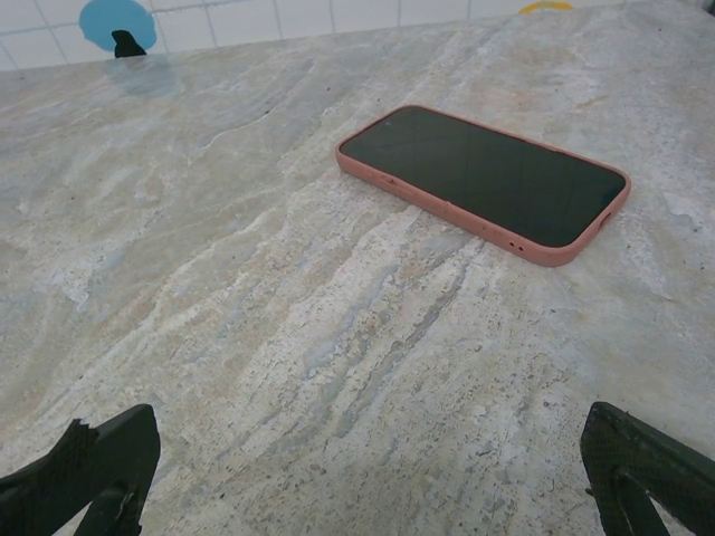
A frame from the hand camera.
Input: Is the robot's tool lined up with the phone seen at x=483, y=168, allowing 3 centimetres of error? Reply YES or NO.
Output: NO
